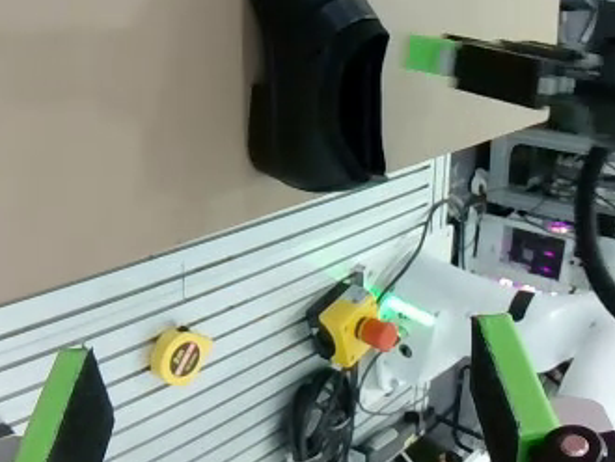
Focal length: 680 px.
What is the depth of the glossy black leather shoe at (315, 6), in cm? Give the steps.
True size ≈ 8.1 cm
Edges: (254, 9), (368, 5)
Apparent size = sqrt((368 - 254)^2 + (9 - 5)^2) = 114 px
Distance = focal length * true size / apparent size = 680 * 8.1 / 114 = 48.3 cm
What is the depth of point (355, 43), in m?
0.456
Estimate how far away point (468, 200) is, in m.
2.829
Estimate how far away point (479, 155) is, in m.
2.875
